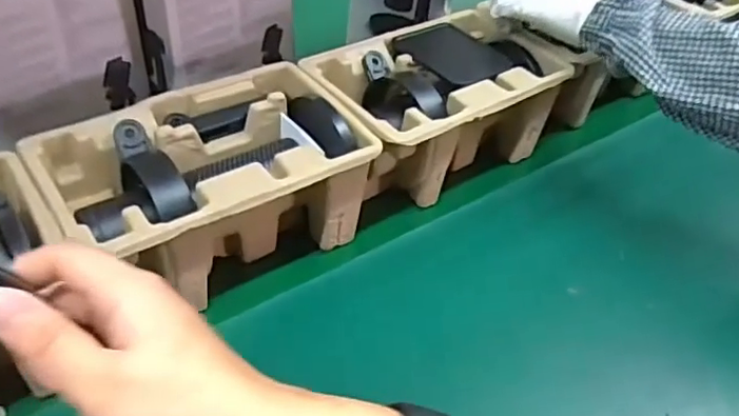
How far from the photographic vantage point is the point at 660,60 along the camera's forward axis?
0.515 metres

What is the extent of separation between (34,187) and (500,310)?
345 mm

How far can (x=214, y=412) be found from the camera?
24.0cm

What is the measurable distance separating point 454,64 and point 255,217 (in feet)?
0.868

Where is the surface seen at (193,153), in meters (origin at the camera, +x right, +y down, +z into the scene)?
(-0.136, -0.043, 0.494)

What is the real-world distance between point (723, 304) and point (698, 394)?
102 mm

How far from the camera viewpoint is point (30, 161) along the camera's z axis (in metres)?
0.441

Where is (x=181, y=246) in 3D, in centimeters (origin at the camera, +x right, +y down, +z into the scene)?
(-12.8, 2.7, 43.6)

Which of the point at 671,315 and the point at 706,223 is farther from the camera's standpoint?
the point at 706,223

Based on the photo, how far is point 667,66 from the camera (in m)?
0.513

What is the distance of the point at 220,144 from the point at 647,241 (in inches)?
15.29

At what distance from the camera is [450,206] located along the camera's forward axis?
1.958 feet

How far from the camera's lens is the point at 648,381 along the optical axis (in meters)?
0.463

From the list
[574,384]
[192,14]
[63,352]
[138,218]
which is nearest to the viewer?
[63,352]

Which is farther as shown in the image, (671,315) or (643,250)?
(643,250)

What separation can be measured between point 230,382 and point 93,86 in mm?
415

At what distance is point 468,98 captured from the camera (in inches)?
21.32

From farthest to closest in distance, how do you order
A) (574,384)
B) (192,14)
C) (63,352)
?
(192,14) → (574,384) → (63,352)

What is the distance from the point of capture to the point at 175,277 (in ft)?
1.449

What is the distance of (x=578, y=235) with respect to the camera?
1.890ft

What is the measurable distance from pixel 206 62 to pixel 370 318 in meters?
0.294

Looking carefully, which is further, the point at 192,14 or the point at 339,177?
the point at 192,14

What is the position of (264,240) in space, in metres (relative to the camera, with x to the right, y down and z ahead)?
(-0.086, 0.027, 0.519)
